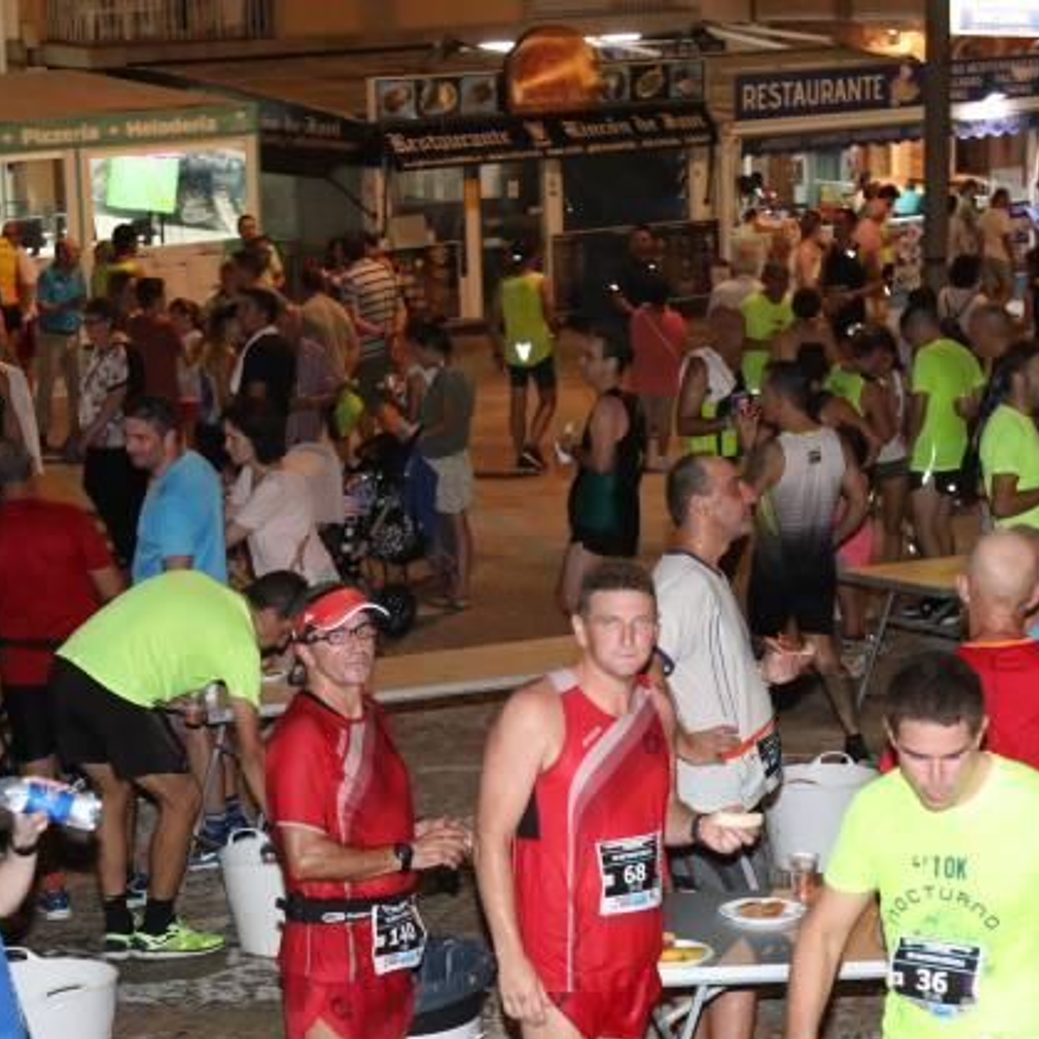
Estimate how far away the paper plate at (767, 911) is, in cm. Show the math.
Opposite edges: (719, 911), (805, 909)
True size ≈ 22.6 cm
Size in pixels = sqrt((805 - 719)^2 + (911 - 909)^2) = 86 px
Focal length ≈ 2830 px
Distance = focal length * true size / size in pixels = 2830 * 22.6 / 86 = 743.7 cm
